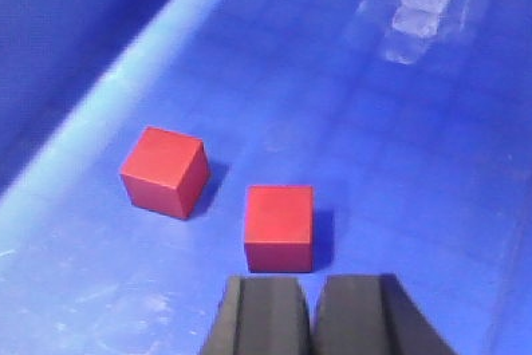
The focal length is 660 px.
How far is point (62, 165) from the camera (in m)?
0.417
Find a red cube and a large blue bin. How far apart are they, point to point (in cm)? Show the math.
Red cube: pixel (165, 173), depth ≈ 37.1 cm
Large blue bin: pixel (436, 32), depth ≈ 49.7 cm
Difference across the image ≈ 20.3 cm
Depth difference = 49.7 − 37.1 = 12.6 cm
Distance = √(difference across the image² + depth difference²) = √(20.3² + 12.6²) = 23.9 cm
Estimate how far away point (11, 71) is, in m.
0.413
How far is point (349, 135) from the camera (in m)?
0.435
